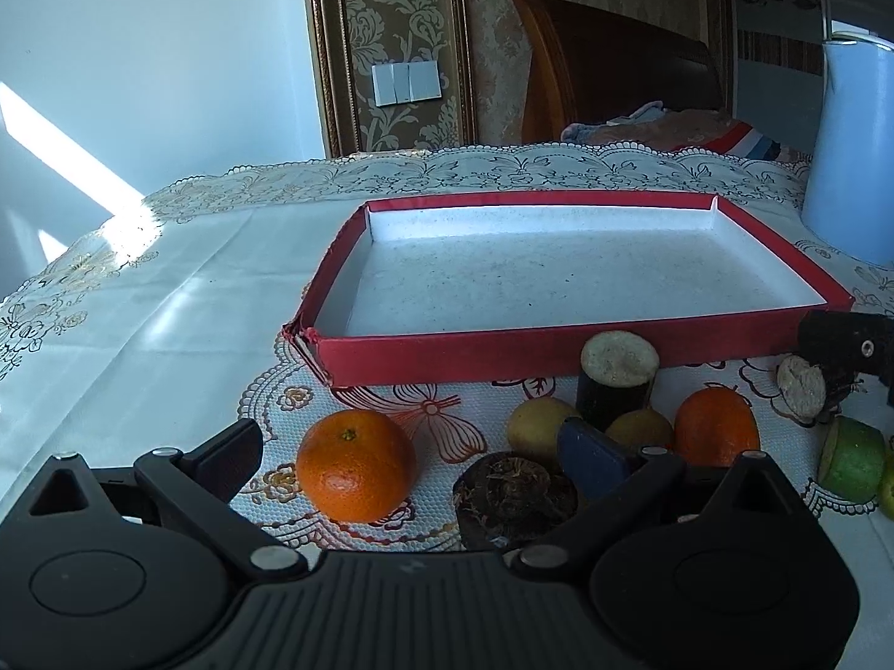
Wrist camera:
Question: If a tape measure were stretched from the green fruit located at (x=533, y=423) to the orange located at (x=355, y=459), which way would it unroll in the image, right or left?
Answer: Left.

Question: As the camera sees it, on which side, left or right, is the green fruit located at (x=533, y=423) free to be touched without a sideways swipe also catching the orange located at (x=355, y=459)?
Answer: Right.

